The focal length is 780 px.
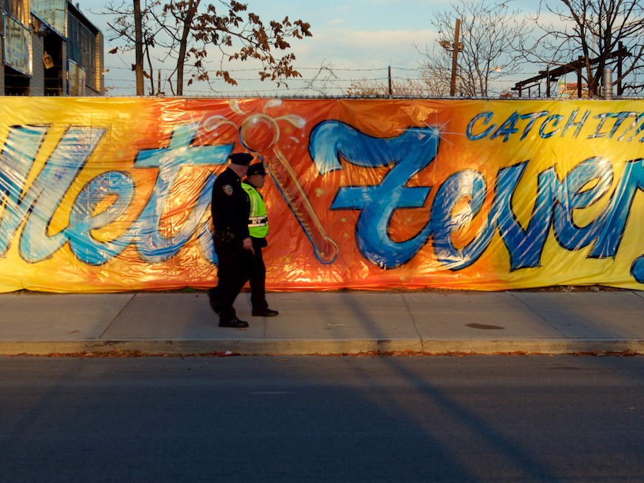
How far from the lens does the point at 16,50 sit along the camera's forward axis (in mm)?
17081

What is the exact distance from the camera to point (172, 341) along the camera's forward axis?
7724 millimetres

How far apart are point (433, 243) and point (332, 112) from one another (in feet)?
7.16

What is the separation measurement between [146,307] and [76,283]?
4.50ft

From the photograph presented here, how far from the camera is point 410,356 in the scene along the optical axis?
7703mm

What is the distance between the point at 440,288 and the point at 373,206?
4.69 ft

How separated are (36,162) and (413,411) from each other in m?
6.43

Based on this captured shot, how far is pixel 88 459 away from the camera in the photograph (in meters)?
4.66

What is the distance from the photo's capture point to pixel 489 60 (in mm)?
23300

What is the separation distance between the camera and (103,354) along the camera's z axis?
7.66 meters

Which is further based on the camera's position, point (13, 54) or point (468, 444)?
point (13, 54)

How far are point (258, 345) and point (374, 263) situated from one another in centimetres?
295

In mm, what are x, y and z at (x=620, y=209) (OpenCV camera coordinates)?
(3955, -430, 10396)

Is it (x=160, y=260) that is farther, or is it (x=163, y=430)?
(x=160, y=260)

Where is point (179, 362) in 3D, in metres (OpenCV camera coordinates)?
(-1.36, 1.16, 7.40)

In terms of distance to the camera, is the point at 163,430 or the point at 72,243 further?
the point at 72,243

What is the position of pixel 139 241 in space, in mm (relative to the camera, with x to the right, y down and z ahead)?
(-2364, 0, 10003)

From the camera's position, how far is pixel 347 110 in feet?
33.2

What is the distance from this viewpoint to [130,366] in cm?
719

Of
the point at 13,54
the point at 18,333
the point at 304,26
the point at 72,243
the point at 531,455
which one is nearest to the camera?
the point at 531,455

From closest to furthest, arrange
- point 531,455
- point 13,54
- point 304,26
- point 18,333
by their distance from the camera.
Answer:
point 531,455 → point 18,333 → point 13,54 → point 304,26

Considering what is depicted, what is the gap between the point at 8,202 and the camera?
989 centimetres

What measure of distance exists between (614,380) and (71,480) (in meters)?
4.58
